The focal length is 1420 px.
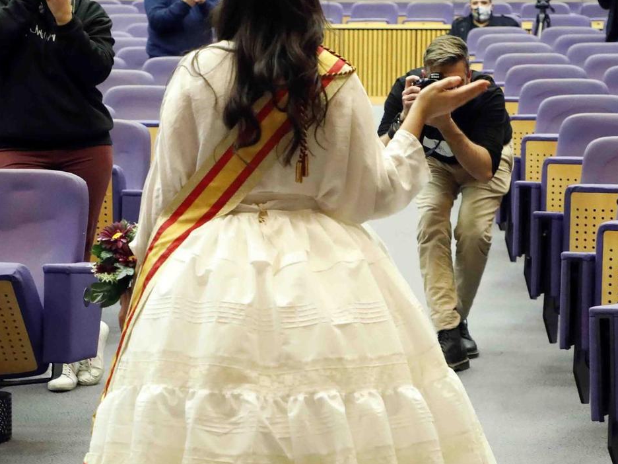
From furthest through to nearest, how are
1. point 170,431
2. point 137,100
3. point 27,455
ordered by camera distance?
point 137,100, point 27,455, point 170,431

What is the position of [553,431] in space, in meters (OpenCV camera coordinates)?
(0.78, 0.63, 4.48)

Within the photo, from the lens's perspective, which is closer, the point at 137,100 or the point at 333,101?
the point at 333,101

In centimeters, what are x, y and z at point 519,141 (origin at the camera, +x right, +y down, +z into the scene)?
(106, -45, 710)

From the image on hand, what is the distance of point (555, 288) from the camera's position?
17.4 ft

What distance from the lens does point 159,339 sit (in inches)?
95.6

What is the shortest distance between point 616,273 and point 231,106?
84.6 inches

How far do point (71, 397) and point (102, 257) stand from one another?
2.11 m

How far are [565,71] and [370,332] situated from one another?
6131 millimetres

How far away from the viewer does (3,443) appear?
14.2ft

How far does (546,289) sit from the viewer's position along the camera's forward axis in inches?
214

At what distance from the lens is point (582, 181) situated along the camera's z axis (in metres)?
5.50

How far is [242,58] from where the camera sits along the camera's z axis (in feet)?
8.16

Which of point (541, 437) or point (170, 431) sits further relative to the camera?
point (541, 437)

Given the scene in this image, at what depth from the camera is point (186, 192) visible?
257 cm

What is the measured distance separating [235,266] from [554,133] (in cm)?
473

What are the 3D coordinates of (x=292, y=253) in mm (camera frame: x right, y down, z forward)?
(-30, 38, 2489)

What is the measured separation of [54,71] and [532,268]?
1.99m

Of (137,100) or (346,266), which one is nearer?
(346,266)

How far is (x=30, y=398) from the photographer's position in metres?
4.85

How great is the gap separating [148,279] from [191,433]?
360mm

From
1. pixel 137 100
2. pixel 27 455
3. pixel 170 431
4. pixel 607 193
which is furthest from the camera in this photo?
pixel 137 100

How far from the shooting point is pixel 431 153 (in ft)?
17.1
